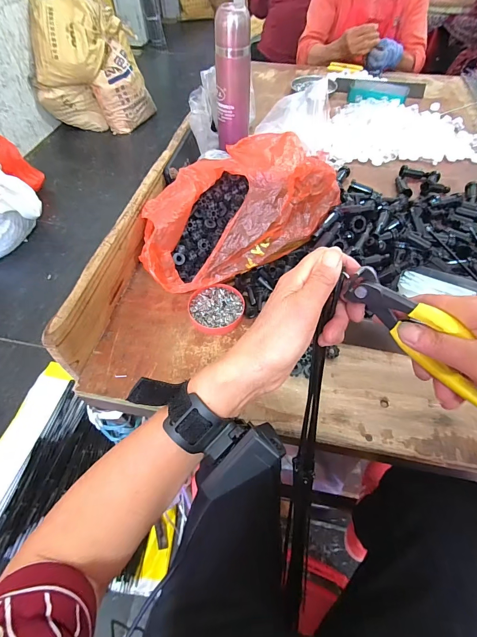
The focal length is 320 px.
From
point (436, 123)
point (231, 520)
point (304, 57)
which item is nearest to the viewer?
point (231, 520)

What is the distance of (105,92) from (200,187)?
96.86 inches

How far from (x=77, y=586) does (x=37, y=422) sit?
1198 mm

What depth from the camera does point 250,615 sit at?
0.41 metres

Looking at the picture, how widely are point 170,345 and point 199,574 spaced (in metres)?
0.28

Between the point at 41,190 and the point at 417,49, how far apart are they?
2041 mm

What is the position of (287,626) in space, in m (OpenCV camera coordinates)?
(0.065, 0.405, 0.425)

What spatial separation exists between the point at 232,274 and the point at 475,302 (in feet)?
1.02

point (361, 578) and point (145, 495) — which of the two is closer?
point (145, 495)

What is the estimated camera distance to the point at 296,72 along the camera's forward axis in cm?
106.8

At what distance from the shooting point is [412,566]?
0.41 metres

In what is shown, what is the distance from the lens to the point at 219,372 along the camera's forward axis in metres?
0.24

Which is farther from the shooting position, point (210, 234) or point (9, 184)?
point (9, 184)

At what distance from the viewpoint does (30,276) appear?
1.66 meters

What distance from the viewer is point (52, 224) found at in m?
1.80

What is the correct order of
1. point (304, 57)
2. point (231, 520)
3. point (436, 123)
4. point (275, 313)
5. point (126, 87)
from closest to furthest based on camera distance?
point (275, 313) < point (231, 520) < point (436, 123) < point (304, 57) < point (126, 87)

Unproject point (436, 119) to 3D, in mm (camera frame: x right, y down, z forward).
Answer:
(508, -510, 829)

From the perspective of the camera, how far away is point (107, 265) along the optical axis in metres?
0.45

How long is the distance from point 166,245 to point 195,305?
105 millimetres

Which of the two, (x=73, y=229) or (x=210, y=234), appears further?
(x=73, y=229)

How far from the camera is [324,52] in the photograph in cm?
115.6

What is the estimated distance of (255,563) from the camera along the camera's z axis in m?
0.43

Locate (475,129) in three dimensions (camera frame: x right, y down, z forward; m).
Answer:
(0.604, -0.480, 0.823)
